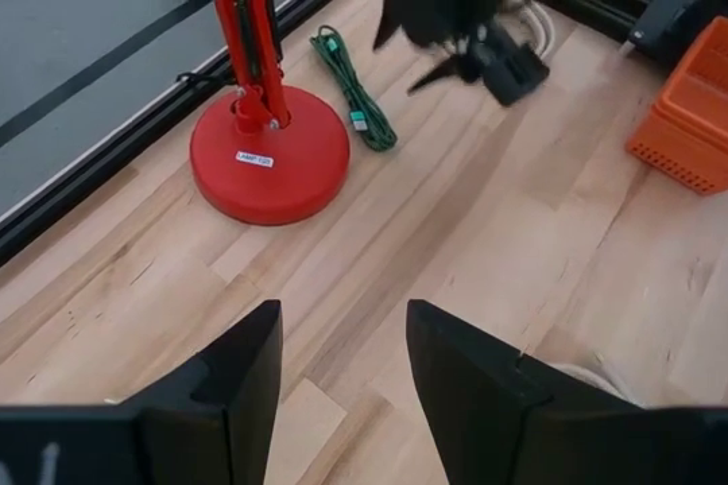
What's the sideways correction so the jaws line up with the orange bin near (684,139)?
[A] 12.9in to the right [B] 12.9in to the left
[A] 12.9in to the right
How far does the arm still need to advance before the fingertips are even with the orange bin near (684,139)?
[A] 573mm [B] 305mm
[B] 305mm
